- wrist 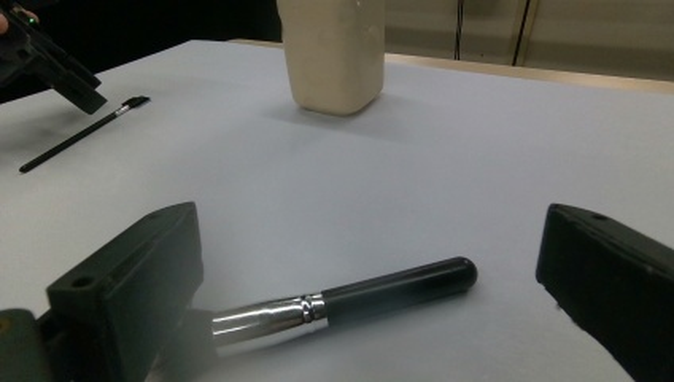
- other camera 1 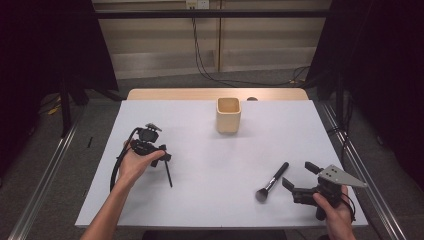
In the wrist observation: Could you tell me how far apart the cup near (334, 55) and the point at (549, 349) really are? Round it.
26cm
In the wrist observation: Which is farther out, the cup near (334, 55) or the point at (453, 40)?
The point at (453, 40)
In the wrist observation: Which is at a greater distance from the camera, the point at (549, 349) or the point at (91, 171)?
The point at (91, 171)
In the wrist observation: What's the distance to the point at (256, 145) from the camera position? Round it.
32cm
